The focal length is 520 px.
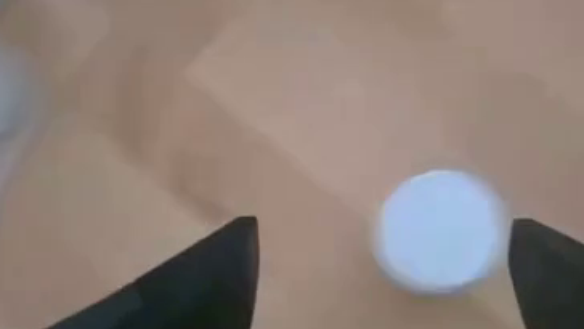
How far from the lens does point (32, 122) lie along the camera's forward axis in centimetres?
26.6

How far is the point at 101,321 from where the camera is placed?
64mm

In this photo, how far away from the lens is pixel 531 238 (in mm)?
89

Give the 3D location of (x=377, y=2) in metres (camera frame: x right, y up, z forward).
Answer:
(0.042, 0.078, 0.249)

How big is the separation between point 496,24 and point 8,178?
0.799ft

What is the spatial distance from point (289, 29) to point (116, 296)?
0.663ft

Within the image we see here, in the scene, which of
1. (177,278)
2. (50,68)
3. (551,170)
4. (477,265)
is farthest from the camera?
(50,68)

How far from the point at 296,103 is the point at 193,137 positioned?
0.167 feet

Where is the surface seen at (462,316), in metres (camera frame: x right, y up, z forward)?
(0.071, -0.063, 0.210)

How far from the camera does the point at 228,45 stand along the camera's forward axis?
0.26 metres

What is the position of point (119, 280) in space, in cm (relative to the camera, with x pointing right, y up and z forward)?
(-7.7, -5.2, 24.0)

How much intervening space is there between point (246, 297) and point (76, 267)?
0.17 metres

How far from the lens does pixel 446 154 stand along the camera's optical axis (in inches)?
8.92

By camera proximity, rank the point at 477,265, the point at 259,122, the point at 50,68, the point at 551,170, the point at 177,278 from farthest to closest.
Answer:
1. the point at 50,68
2. the point at 259,122
3. the point at 551,170
4. the point at 477,265
5. the point at 177,278

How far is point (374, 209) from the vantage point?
0.742ft

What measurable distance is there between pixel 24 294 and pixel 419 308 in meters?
0.18

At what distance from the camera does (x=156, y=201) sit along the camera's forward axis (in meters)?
0.25

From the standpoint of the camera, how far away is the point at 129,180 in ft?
0.82

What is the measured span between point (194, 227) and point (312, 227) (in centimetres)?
5.3

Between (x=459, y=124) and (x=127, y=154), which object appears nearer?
(x=459, y=124)

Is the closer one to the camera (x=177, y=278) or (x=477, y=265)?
(x=177, y=278)

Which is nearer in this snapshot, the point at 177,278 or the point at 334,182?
the point at 177,278

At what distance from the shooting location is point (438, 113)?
23.1cm
